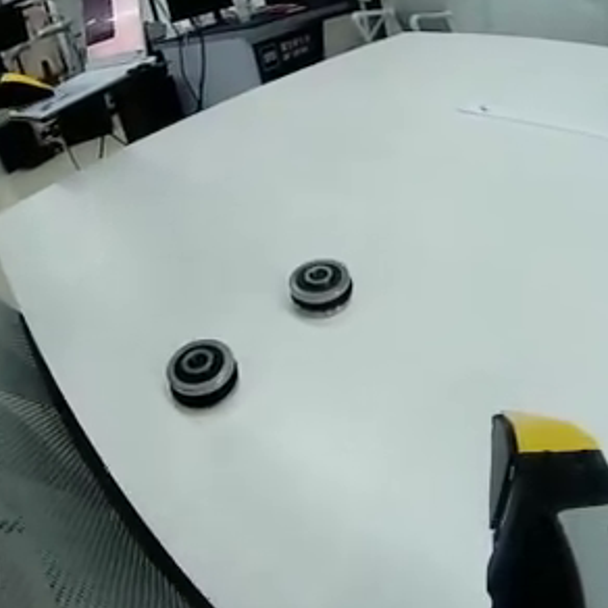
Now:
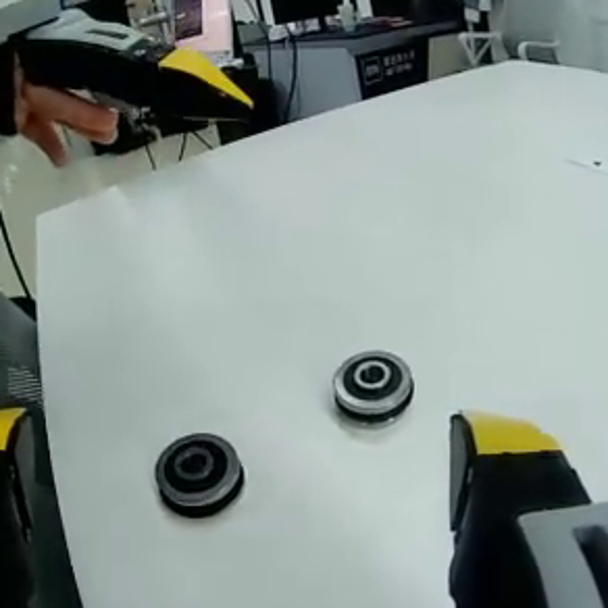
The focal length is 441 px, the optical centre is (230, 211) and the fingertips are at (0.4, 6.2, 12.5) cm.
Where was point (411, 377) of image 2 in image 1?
[348, 274]
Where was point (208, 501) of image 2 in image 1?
[212, 388]
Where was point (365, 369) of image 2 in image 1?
[313, 271]
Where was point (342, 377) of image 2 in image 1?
[295, 280]
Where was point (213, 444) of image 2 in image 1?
[211, 345]
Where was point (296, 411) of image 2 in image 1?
[260, 310]
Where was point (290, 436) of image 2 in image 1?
[259, 329]
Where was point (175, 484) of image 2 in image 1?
[184, 378]
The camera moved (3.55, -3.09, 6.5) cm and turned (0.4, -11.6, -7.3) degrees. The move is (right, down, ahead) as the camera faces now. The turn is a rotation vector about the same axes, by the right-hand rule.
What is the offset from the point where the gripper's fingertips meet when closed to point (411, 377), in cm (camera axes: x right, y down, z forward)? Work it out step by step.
In image 1: (348, 274)
Lens distortion: too large to triangulate
Depth by eye ≈ 20.1 cm
Right of the camera ≈ 9.2 cm
Down from the camera ≈ 8.5 cm
From the fingertips = (right, down, depth) − fingertips = (9.2, 8.5, 20.1) − (0.4, 6.2, 12.5) = (8.8, 2.3, 7.6) cm
Between the fingers? no
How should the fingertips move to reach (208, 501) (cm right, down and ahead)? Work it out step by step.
In image 1: (212, 388)
Lens distortion: too large to triangulate
Depth by eye ≈ 16.6 cm
Right of the camera ≈ -1.0 cm
Down from the camera ≈ 13.0 cm
From the fingertips = (right, down, depth) − fingertips = (-1.0, 13.0, 16.6) − (0.4, 6.2, 12.5) = (-1.4, 6.8, 4.1) cm
Between the fingers? no
